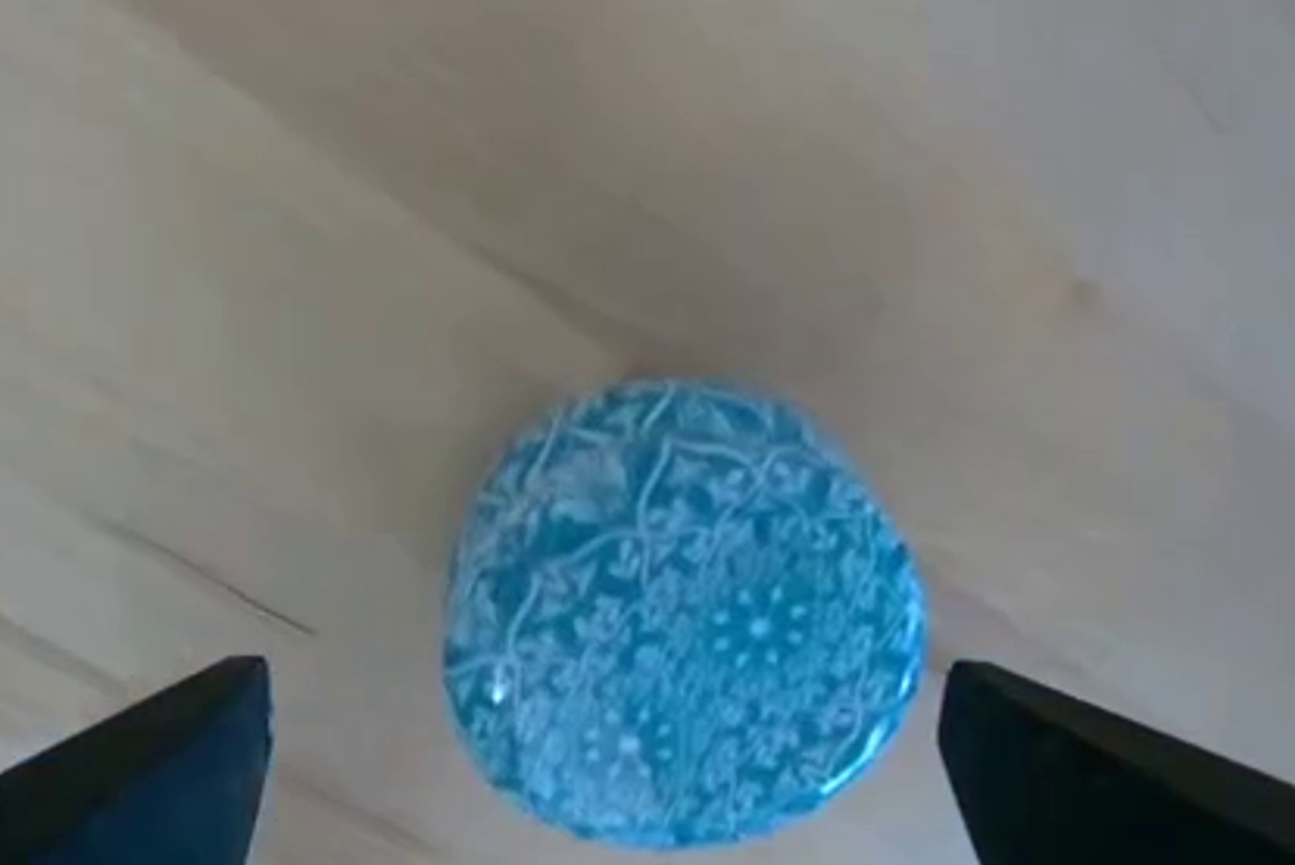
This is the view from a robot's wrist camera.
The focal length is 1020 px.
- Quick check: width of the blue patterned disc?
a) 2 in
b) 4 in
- a) 2 in
